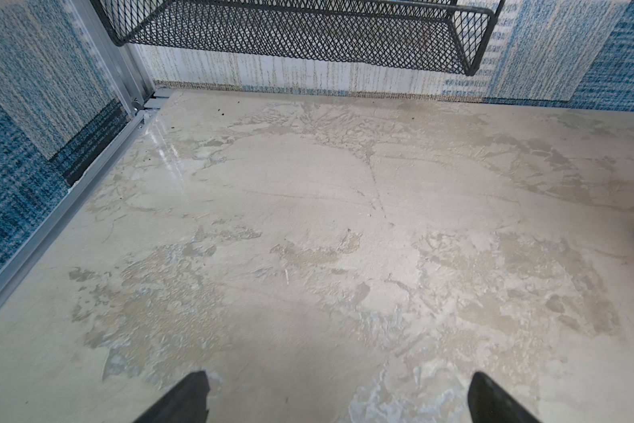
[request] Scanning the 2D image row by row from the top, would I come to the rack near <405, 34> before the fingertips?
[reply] yes
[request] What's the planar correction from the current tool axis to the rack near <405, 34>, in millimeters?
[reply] 84 millimeters to the right, then 139 millimeters up
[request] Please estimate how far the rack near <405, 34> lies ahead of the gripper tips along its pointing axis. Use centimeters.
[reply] 30.2 centimeters
